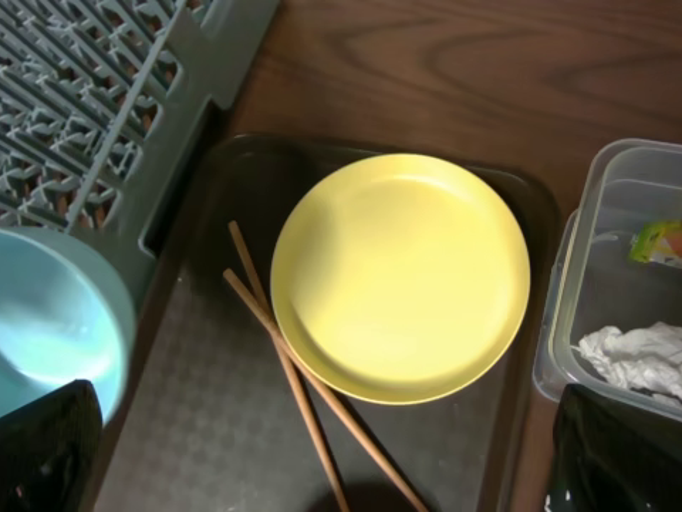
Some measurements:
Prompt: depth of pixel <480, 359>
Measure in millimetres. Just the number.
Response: 319

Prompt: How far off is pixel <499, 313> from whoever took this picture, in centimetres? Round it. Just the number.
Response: 33

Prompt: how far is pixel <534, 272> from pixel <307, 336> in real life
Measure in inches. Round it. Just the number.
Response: 7

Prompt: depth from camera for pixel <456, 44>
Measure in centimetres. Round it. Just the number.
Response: 40

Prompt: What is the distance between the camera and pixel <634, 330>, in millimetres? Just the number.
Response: 301

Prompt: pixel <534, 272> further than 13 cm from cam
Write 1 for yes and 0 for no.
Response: 1

